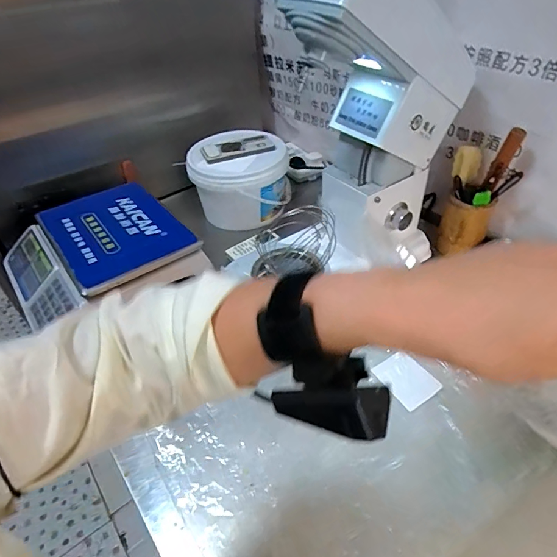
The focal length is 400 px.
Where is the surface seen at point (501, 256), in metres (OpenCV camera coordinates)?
(0.110, -0.011, 0.198)

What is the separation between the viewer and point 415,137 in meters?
0.68

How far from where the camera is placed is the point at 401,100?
610 mm

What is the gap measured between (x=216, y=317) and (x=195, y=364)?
0.105ft

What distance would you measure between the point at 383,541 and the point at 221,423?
0.859 feet

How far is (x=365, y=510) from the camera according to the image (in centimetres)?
50.2

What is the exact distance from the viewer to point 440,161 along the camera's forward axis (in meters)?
0.84

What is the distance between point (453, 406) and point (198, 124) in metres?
0.99

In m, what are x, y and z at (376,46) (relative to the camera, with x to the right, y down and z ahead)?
(0.131, -0.310, 0.536)

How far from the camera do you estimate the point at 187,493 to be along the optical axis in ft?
1.75

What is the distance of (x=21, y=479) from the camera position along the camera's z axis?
0.675ft

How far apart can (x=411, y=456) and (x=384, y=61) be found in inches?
21.78

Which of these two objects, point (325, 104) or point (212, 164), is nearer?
point (212, 164)

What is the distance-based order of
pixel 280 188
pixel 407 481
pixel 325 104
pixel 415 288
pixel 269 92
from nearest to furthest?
1. pixel 415 288
2. pixel 407 481
3. pixel 280 188
4. pixel 325 104
5. pixel 269 92

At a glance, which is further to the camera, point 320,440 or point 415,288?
point 320,440

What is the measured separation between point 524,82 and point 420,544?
70.6 centimetres

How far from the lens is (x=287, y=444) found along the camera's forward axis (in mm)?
568

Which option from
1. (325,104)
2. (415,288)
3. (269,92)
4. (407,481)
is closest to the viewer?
(415,288)

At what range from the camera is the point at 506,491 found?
1.680ft

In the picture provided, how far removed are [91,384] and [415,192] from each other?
67.2 centimetres

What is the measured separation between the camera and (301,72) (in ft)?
3.41

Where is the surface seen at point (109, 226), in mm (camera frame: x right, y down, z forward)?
(-341, -105, 808)

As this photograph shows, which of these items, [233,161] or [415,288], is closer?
[415,288]
